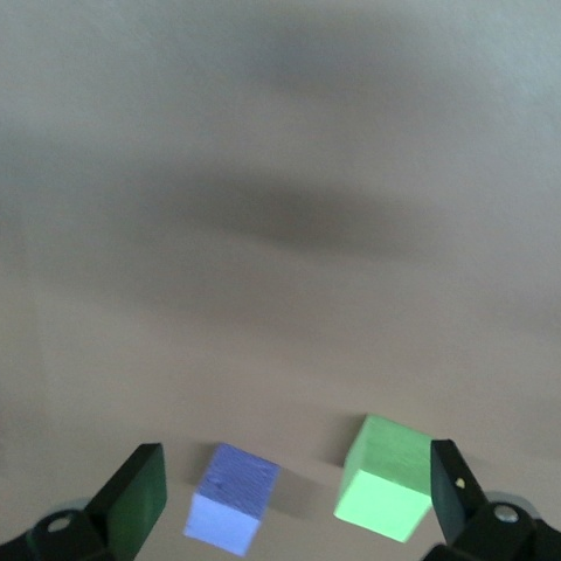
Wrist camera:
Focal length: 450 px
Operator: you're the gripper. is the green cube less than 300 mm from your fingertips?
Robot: yes
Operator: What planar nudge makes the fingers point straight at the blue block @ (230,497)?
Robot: 70 mm to the left; 147 mm down
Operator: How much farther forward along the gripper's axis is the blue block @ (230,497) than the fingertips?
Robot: 203 mm
